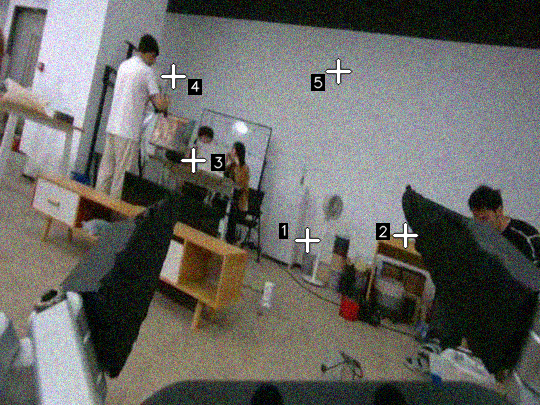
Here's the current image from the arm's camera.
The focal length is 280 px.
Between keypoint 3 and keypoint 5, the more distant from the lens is keypoint 5.
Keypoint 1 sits fifteen feet from the camera.
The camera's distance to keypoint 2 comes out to thirteen feet.
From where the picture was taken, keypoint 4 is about nineteen feet away.
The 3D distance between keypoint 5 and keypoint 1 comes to seven feet.
